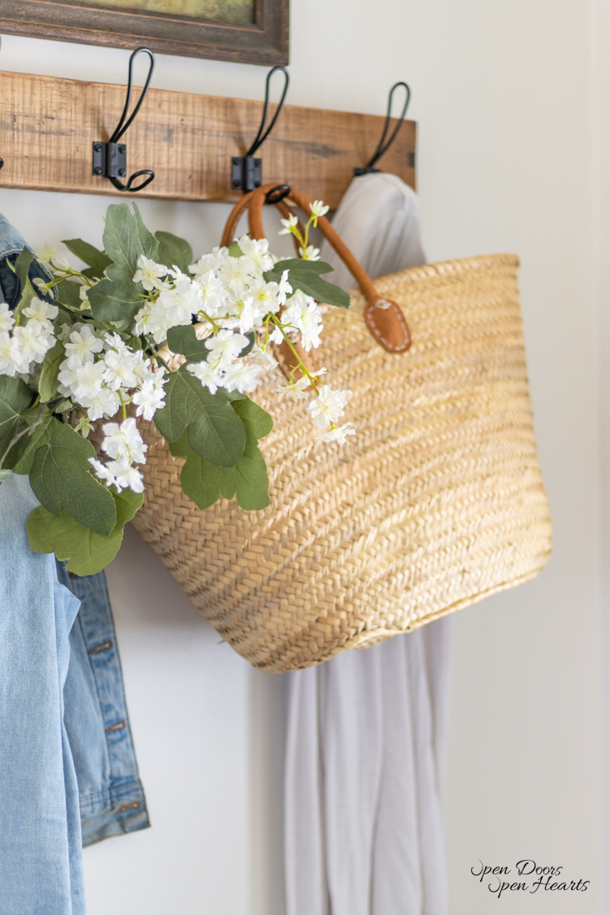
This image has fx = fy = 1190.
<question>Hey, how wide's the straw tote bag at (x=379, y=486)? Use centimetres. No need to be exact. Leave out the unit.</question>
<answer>43</answer>
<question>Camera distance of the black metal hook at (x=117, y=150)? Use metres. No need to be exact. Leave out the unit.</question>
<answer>1.12</answer>
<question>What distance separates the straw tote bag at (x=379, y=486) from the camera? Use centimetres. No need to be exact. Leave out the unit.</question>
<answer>104</answer>
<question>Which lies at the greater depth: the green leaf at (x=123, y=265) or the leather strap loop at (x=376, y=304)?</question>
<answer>leather strap loop</answer>
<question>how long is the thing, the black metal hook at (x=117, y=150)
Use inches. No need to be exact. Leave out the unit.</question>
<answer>5</answer>
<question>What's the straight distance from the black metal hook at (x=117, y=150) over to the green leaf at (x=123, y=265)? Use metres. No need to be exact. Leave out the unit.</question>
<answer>0.26</answer>
